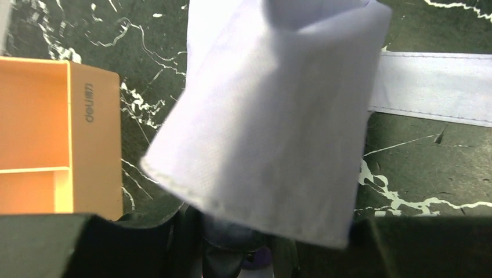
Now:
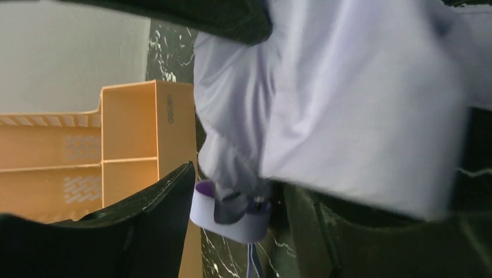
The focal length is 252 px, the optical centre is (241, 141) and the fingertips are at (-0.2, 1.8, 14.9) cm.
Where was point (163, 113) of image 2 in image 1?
[80, 108]
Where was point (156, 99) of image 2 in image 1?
[70, 89]
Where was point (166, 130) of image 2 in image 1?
[83, 131]
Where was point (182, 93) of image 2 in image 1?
[104, 83]
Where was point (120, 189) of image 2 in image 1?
out of view
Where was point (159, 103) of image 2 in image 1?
[74, 94]
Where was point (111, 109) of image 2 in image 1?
out of view
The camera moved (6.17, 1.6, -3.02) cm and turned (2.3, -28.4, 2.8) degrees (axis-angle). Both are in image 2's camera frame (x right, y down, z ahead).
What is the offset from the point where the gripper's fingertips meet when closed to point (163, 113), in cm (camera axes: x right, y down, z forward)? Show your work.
In image 1: (80, 108)
Lens distortion: small
Without the rotation = (80, 108) rotated by (-2.3, 28.4, -2.8) degrees = (222, 127)
Shift in x = 222 − 163 = 59 px
Pixels from centre = 222 − 241 = -19 px
Depth = (focal length × move right − pixels from centre × move ahead) / shift = (252 × 6.17 − (-19) × (-3.02)) / 59 = (1554.84 − 57.38) / 59 = 1497.46 / 59 = 25.4 cm
Right of the camera = (x − centre x) × depth / focal length = (163 − 241) × 25.4 / 252 = -7.9 cm
Down from the camera = (y − centre y) × depth / focal length = (113 − 141) × 25.4 / 252 = -2.8 cm
From the fingertips = (right, down, depth) − fingertips = (-7.9, -2.8, 25.4) − (-0.2, 1.8, 14.9) = (-7.7, -4.6, 10.5) cm
Would closing now pinch that exact spot? no
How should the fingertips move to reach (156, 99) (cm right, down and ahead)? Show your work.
In image 1: (70, 89)
Lens distortion: small
Without the rotation = (70, 89) rotated by (-2.3, 28.4, -2.8) degrees = (214, 112)
Shift in x = 214 − 156 = 58 px
Pixels from centre = 214 − 241 = -27 px
Depth = (focal length × move right − pixels from centre × move ahead) / shift = (252 × 6.17 − (-27) × (-3.02)) / 58 = (1554.84 − 81.54) / 58 = 1473.3 / 58 = 25.4 cm
Right of the camera = (x − centre x) × depth / focal length = (156 − 241) × 25.4 / 252 = -8.6 cm
Down from the camera = (y − centre y) × depth / focal length = (99 − 141) × 25.4 / 252 = -4.2 cm
From the fingertips = (right, down, depth) − fingertips = (-8.6, -4.2, 25.4) − (-0.2, 1.8, 14.9) = (-8.4, -6.0, 10.5) cm
Would closing now pinch that exact spot? no
